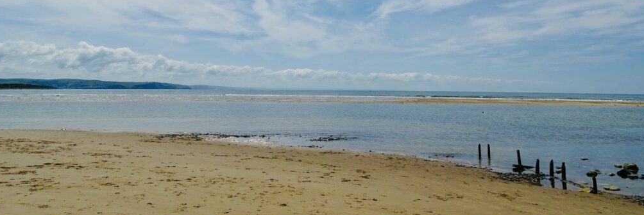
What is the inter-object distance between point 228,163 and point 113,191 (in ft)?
19.4

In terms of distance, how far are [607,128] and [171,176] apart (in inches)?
1459

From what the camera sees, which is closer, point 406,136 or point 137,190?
point 137,190

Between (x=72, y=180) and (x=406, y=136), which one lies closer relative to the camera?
(x=72, y=180)

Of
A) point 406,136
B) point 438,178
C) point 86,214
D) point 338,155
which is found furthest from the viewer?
point 406,136

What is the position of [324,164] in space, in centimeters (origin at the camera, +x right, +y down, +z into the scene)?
(12, 234, 1623)

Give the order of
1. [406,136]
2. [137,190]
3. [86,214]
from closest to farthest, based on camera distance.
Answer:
[86,214]
[137,190]
[406,136]

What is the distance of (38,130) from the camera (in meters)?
26.0

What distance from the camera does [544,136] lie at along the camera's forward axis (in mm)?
29114

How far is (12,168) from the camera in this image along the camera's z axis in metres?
11.9

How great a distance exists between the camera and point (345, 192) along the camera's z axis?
1076cm

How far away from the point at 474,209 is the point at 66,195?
965cm

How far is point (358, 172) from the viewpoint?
574 inches

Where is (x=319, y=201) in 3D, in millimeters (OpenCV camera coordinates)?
(-70, 2284, 9594)

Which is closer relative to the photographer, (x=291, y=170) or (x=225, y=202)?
(x=225, y=202)

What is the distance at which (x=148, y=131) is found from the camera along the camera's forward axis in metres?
28.2

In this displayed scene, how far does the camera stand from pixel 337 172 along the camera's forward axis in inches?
565

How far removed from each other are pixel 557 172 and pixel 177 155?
52.1 feet

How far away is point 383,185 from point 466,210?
2952 mm

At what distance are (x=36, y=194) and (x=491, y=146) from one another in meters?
22.4

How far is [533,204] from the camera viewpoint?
10.9m

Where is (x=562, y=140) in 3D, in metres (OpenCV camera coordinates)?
(16.24, 2.25, 26.69)

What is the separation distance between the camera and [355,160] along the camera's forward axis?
17.5 meters
